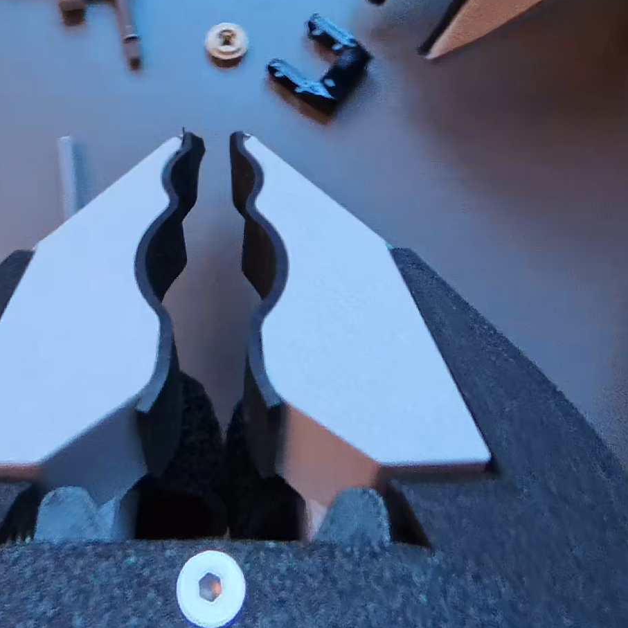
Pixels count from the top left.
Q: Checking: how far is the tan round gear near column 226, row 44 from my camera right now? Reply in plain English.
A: The depth is 16.1 cm.
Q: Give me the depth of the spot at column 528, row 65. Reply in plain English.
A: I'd say 18.2 cm.
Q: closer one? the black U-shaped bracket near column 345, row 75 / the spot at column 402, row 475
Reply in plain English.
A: The spot at column 402, row 475 is in front.
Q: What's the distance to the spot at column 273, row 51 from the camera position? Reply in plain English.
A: 16.5 cm.
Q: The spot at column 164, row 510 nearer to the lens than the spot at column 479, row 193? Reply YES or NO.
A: YES
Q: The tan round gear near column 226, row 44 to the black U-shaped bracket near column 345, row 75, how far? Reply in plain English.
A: The distance is about 3.9 cm.
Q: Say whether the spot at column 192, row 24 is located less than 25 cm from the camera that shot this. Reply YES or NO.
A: YES
